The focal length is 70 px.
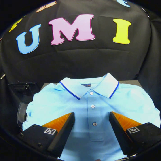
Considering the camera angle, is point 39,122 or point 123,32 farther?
point 123,32

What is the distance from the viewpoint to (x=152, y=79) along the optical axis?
44.5 centimetres

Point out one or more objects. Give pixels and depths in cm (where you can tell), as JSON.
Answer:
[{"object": "pale blue polo shirt", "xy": [92, 105]}, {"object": "dark worktop", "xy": [130, 82], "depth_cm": 22.1}]

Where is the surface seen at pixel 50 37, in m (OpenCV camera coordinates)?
(-0.259, -0.389, 0.457)

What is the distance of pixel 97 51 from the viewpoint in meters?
0.535

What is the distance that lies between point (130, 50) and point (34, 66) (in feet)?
2.978

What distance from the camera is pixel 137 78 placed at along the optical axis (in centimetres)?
63.9

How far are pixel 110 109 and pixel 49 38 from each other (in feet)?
2.137

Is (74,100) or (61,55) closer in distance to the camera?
(74,100)

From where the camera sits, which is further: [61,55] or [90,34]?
[61,55]

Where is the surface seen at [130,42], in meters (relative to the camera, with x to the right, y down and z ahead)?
(0.391, -0.384, 0.424)

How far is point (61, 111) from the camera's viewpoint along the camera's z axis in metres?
0.156

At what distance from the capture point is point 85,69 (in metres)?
0.648

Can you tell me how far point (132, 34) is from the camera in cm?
36.9

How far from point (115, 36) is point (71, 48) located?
36.3 cm

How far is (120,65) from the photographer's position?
0.591 metres

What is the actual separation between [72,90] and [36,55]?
0.599 meters

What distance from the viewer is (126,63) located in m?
0.568
